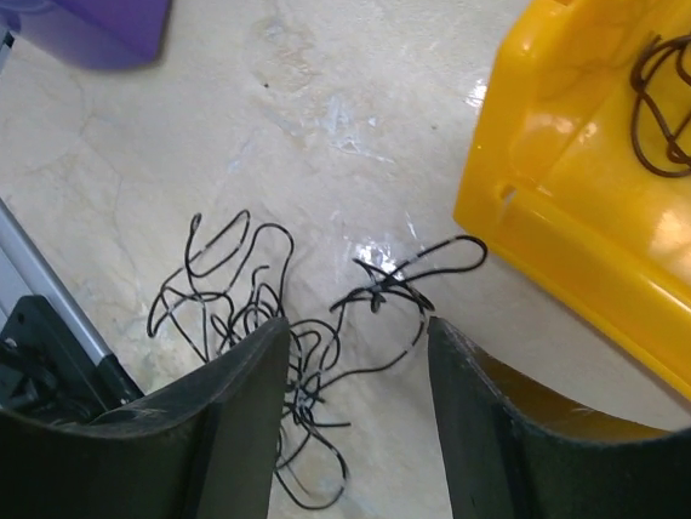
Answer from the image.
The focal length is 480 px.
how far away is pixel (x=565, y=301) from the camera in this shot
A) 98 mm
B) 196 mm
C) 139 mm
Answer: C
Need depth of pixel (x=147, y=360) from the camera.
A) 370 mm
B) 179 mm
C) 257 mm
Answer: C
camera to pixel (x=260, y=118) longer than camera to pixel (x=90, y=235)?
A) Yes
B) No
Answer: B
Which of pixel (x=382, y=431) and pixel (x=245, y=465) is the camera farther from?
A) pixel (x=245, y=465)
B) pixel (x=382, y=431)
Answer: B
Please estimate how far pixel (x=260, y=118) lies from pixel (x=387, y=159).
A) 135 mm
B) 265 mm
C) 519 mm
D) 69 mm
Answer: D
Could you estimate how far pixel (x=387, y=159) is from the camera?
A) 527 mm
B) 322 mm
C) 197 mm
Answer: C
